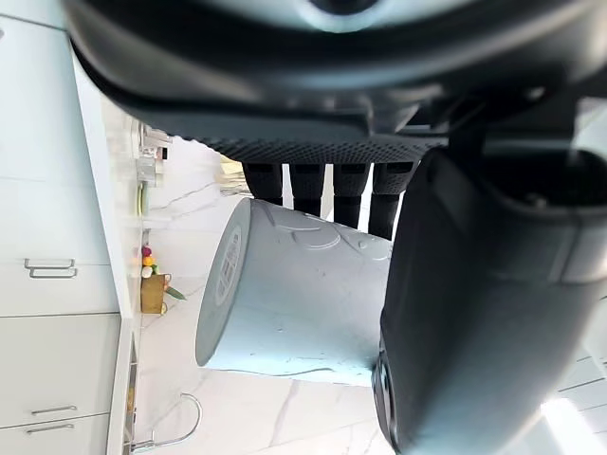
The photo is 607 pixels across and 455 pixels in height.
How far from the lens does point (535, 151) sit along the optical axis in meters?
0.04

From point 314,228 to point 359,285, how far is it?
2.6 cm

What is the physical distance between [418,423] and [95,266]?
4.058 ft

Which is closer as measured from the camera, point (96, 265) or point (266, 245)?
point (266, 245)

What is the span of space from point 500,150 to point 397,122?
18 mm

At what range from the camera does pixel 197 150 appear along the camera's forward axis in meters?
1.30

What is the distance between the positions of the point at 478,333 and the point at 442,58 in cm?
4.5

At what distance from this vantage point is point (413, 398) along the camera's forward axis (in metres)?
0.06

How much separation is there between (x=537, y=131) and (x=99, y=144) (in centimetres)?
83.9

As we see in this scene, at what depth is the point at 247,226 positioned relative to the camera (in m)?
0.09

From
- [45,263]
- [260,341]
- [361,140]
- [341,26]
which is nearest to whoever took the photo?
[341,26]

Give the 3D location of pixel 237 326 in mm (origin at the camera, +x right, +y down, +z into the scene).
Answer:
(-23, 25, 83)

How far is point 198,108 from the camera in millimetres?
54

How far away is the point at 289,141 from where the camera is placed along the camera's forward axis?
0.213 feet

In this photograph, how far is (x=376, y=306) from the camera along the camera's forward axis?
0.315 ft

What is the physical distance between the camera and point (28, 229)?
81.0 centimetres

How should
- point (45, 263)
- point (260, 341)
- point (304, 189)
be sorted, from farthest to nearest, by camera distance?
point (45, 263) → point (304, 189) → point (260, 341)

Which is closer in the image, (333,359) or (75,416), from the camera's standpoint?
(333,359)

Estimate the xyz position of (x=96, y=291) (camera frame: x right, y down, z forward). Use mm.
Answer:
(-868, 195, 1107)

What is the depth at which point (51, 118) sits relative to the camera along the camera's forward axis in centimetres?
61.2

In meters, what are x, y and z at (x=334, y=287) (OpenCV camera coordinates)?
(0.006, 0.015, 0.092)

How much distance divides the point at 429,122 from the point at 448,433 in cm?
6.6
